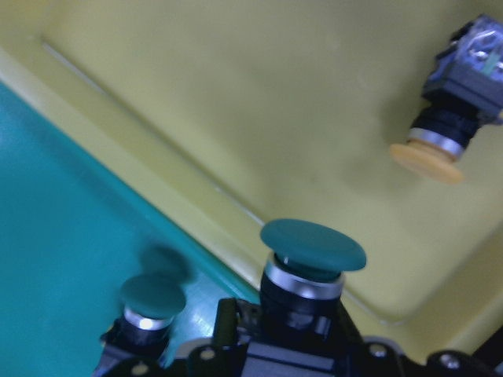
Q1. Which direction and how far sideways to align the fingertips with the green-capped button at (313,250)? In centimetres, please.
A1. right 1.0 cm

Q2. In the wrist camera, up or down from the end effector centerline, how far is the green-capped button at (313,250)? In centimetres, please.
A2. up 3.8 cm

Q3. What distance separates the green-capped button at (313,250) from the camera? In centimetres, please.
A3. about 13.3 cm

